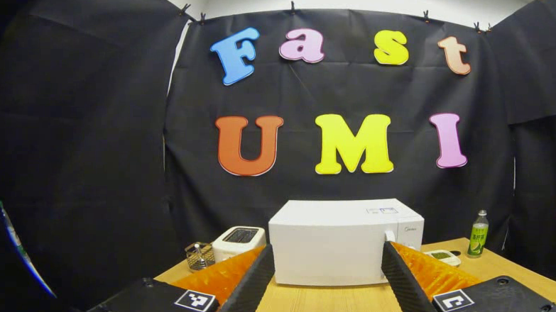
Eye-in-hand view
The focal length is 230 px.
The camera is separated from pixel (173, 215) by 96.2cm.
Taking depth into account, pixel (423, 21) and pixel (477, 117) are 70.6cm apart.
From the viewpoint of this photo, pixel (291, 306) is 44.0cm away.
distance from pixel (459, 108) to pixel (291, 306) is roughly 113.8cm
Looking through the camera, pixel (423, 21) is about 87.9cm away.
